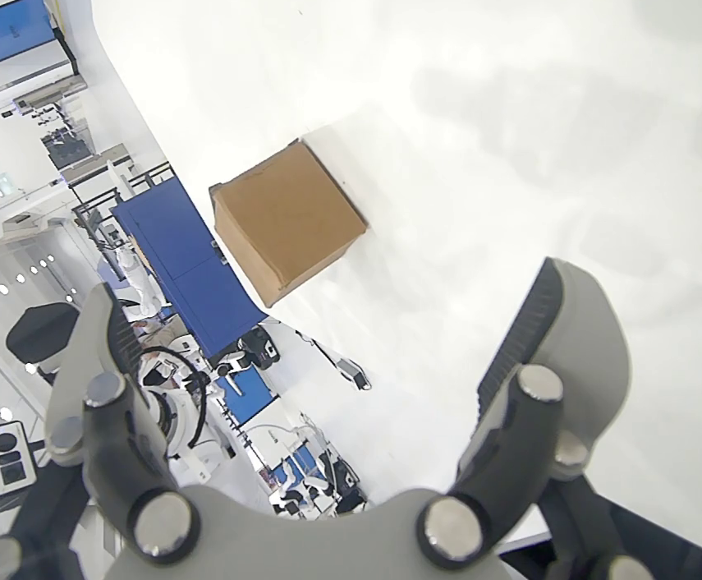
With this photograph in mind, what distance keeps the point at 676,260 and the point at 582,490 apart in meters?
0.110

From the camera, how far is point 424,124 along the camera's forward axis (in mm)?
198

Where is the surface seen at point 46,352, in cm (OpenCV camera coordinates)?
(-24.5, 5.3, 29.4)

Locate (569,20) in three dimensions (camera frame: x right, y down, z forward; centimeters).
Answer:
(7.2, -8.8, 12.7)

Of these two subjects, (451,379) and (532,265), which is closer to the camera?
(532,265)

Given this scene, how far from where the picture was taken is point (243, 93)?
32.3cm

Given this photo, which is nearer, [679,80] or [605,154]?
[679,80]

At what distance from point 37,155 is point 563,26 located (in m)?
6.880

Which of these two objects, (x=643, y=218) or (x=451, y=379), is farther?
(x=451, y=379)

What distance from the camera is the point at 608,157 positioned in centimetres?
14.5

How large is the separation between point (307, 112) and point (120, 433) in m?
0.249

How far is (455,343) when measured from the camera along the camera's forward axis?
29.5 cm

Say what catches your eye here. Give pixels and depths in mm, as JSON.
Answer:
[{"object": "carton", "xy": [291, 230], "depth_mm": 275}]

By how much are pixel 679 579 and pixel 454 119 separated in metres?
0.834

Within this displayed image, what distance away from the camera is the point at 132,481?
0.066m

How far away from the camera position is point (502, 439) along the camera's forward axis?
0.238 ft

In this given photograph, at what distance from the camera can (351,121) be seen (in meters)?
0.239

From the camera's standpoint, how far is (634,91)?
127 millimetres
